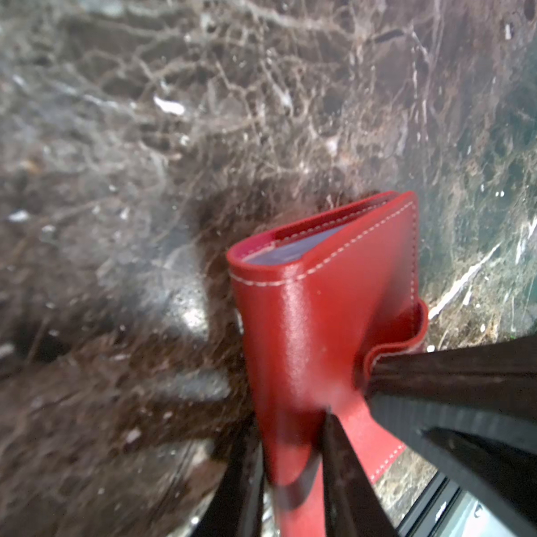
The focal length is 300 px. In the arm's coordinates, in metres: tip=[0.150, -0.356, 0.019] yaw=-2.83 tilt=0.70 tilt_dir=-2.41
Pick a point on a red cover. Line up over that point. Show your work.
Red cover: pixel (333, 308)
Spot straight below the gripper: (287, 433)
Offset right in the image ≈ 0.006 m
Offset up in the image ≈ 0.040 m
Image right, in the arm's axes = (cos(yaw), sin(yaw)) = (cos(-2.83), sin(-2.83)) = (-0.952, -0.307)
Image up, in the arm's axes = (-sin(yaw), cos(yaw)) = (0.307, -0.952)
Move = offset right · image right + offset up · image up = 0.006 · (-0.952, -0.307) + 0.040 · (0.307, -0.952) = (0.007, -0.040) m
Target = tip + move = (0.150, -0.356) + (0.007, -0.040) = (0.157, -0.396) m
Distance to move = √(0.007² + (-0.040)²) = 0.041 m
Lined up already (within 0.02 m)? 0.041 ≥ 0.02, so no
